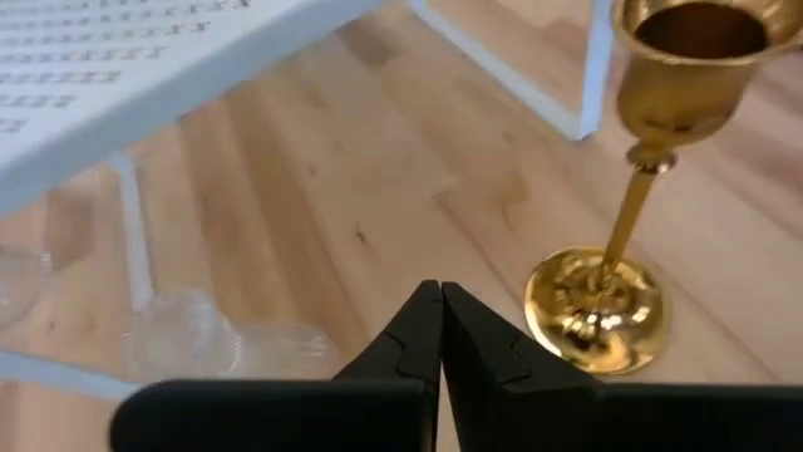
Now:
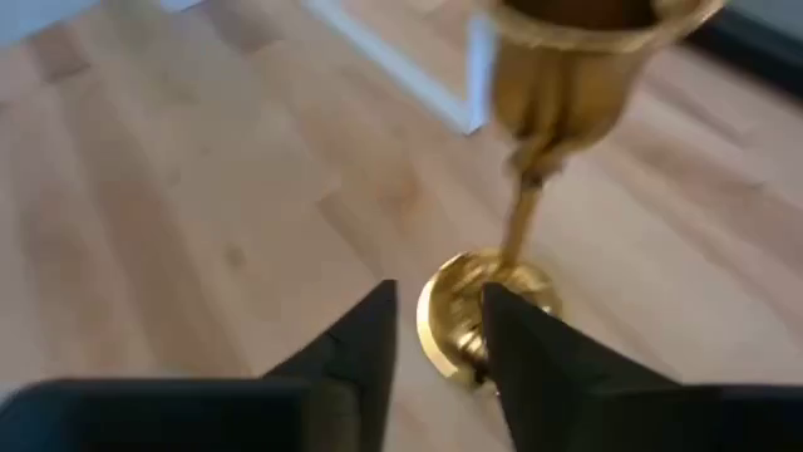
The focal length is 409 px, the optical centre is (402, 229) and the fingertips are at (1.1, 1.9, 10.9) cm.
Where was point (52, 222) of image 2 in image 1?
[218, 197]
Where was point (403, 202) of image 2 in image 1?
[512, 200]
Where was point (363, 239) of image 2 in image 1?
[474, 231]
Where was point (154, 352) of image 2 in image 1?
[295, 303]
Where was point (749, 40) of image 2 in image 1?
out of view
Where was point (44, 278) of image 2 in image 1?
[213, 238]
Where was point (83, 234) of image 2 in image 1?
[241, 207]
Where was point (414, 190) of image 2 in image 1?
[523, 189]
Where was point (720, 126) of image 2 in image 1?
out of view
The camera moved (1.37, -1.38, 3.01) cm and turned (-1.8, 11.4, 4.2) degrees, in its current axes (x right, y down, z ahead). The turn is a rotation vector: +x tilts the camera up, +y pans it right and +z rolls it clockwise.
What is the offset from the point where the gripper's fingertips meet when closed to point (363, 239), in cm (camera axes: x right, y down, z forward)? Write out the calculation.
Match in image 1: (474, 231)
Lens distortion: small
Corrected for the turn = (474, 231) rotated by (1.8, -11.4, -4.2) degrees = (391, 216)
Shift in x = 391 − 363 = 28 px
Pixels from centre = 391 − 402 = -11 px
Depth = (focal length × move right − pixels from centre × move ahead) / shift = (409 × 1.37 − (-11) × 3.01) / 28 = (560.33 − (-33.11)) / 28 = 593.44 / 28 = 21.2 cm
Right of the camera = (x − centre x) × depth / focal length = (363 − 402) × 21.2 / 409 = -2.0 cm
Down from the camera = (y − centre y) × depth / focal length = (239 − 229) × 21.2 / 409 = 0.5 cm
Offset = (right, down, depth) − fingertips = (-2.0, 0.5, 21.2) − (1.1, 1.9, 10.9) = (-3.1, -1.4, 10.3) cm
Between the fingers? no
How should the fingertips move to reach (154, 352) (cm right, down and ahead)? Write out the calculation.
Match in image 1: (295, 303)
Lens distortion: small
Corrected for the turn = (295, 303) rotated by (1.8, -11.4, -4.2) degrees = (209, 306)
Shift in x = 209 − 154 = 55 px
Pixels from centre = 209 − 402 = -193 px
Depth = (focal length × move right − pixels from centre × move ahead) / shift = (409 × 1.37 − (-193) × 3.01) / 55 = (560.33 − (-580.93)) / 55 = 1141.26 / 55 = 20.8 cm
Right of the camera = (x − centre x) × depth / focal length = (154 − 402) × 20.8 / 409 = -12.6 cm
Down from the camera = (y − centre y) × depth / focal length = (352 − 229) × 20.8 / 409 = 6.3 cm
Offset = (right, down, depth) − fingertips = (-12.6, 6.3, 20.8) − (1.1, 1.9, 10.9) = (-13.7, 4.4, 9.9) cm
Between the fingers? no
